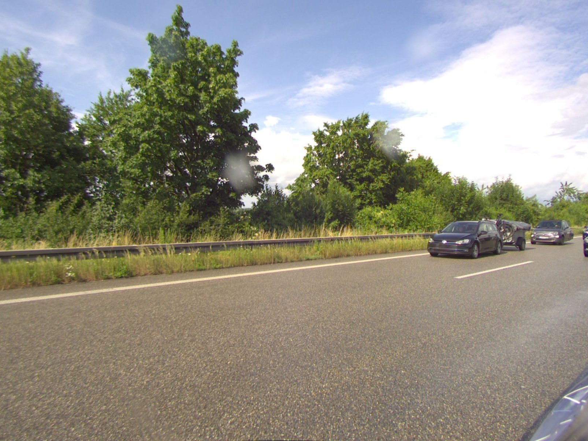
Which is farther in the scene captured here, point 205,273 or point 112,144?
point 112,144

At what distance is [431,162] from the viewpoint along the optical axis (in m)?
39.2

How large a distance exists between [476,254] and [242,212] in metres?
9.40

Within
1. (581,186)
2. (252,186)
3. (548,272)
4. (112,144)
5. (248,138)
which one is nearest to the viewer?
(548,272)

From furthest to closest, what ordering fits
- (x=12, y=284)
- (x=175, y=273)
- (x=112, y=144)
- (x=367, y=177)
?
(x=367, y=177), (x=112, y=144), (x=175, y=273), (x=12, y=284)

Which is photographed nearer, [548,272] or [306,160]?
[548,272]

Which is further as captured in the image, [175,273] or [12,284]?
[175,273]

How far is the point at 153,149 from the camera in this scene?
1541 cm

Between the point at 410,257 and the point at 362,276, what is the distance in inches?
211

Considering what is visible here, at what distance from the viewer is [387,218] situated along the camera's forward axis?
22.9m

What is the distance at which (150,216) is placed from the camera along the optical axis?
12850 mm

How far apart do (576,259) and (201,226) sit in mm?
13801

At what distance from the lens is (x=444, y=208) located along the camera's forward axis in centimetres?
2890

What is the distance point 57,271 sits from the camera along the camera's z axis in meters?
8.18

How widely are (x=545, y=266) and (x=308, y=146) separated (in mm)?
20920

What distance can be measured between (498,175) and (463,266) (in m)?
34.3

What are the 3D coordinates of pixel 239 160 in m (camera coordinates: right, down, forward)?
(-2.24, -2.36, 14.89)

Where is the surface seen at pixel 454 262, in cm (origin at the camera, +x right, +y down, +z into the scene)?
(529, 133, 1224)

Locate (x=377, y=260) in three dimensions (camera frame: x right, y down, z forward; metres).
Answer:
(2.90, 1.33, 12.75)

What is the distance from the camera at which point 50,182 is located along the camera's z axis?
40.1 feet

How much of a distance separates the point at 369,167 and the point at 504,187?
1872cm

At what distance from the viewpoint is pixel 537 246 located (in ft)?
65.1

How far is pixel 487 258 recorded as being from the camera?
13766 millimetres
